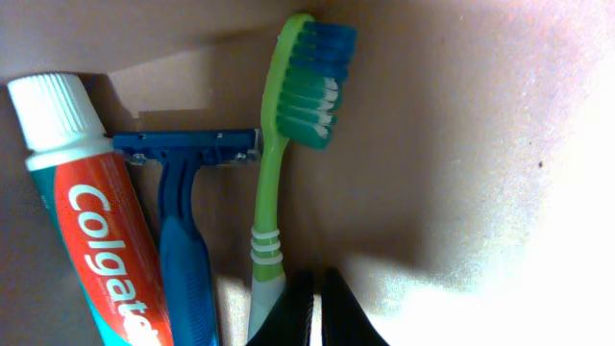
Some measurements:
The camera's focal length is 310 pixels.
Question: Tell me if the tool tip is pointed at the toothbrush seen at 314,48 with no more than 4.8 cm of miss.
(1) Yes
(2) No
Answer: (2) No

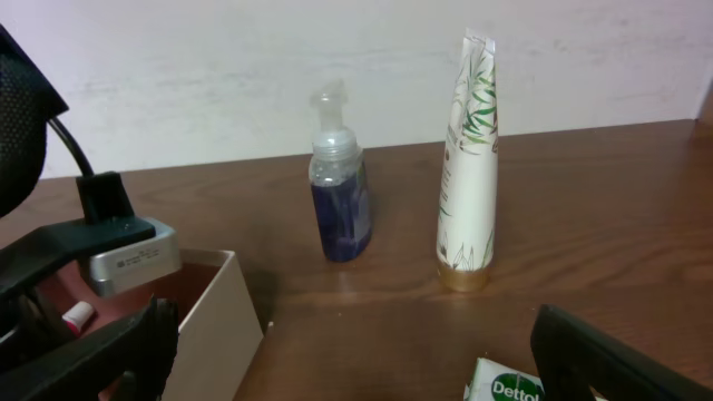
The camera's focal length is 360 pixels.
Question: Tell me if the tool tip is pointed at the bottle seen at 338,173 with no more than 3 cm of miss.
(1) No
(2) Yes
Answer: (1) No

